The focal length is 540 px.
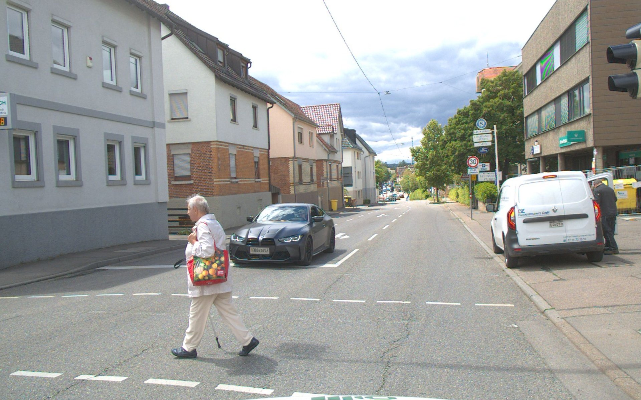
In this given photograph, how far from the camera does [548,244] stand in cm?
1033

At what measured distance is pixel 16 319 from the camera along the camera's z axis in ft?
24.7

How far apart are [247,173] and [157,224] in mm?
11031

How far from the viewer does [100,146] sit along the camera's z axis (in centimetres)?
1742

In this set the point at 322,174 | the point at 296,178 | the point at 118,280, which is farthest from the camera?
the point at 322,174

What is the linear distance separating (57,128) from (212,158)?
11.9 meters

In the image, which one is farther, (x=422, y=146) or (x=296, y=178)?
(x=422, y=146)

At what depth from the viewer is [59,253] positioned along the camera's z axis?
15.3 meters

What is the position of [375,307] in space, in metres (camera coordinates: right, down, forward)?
(0.70, 1.51, 7.67)

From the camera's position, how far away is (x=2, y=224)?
13291mm

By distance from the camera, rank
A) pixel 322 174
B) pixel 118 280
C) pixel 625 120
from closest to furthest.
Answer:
pixel 118 280, pixel 625 120, pixel 322 174

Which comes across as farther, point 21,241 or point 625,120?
point 625,120

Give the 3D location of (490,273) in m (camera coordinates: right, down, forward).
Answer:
(3.26, 1.45, 10.63)

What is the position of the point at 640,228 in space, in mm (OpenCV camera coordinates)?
(9887, 950, 16955)

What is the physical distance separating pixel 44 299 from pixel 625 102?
77.3 ft

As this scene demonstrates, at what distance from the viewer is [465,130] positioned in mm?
44429

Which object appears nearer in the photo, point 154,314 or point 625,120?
point 154,314

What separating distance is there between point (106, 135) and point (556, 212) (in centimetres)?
1399

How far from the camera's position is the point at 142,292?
30.8 ft

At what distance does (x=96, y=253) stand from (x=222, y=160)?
40.3 feet

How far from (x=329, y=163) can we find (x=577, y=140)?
33327 mm

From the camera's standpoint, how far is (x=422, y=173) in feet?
246

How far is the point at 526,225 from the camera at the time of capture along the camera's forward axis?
10371mm
